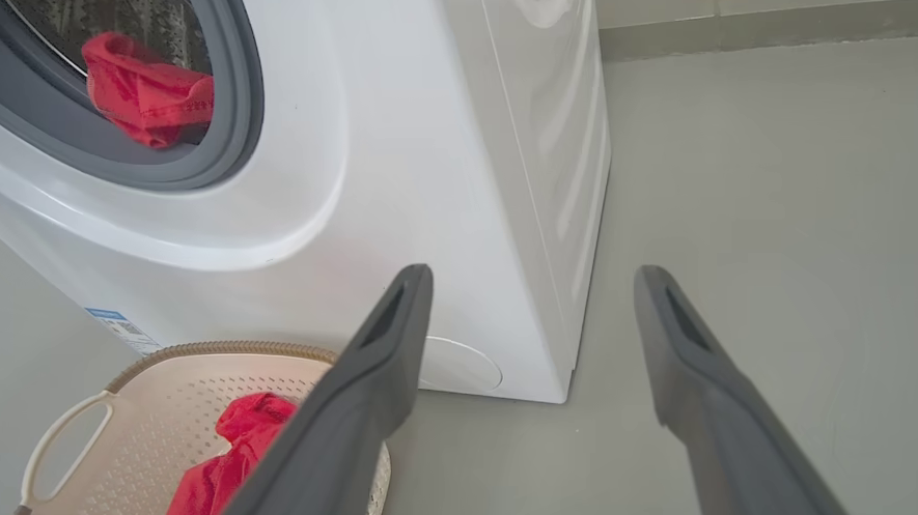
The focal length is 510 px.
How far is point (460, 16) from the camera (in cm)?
25.4
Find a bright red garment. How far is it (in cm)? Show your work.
Pixel: (150, 95)
Opposite edges: (124, 129), (159, 57)
Span in the image = √((159 - 124)² + (129 - 57)²) = 80 px
Physical span ≈ 7.1 cm
Depth = focal length · physical span / span in the image = 510 · 7.1 / 80 = 45.3 cm
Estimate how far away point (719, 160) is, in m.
0.717
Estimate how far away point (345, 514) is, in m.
0.061
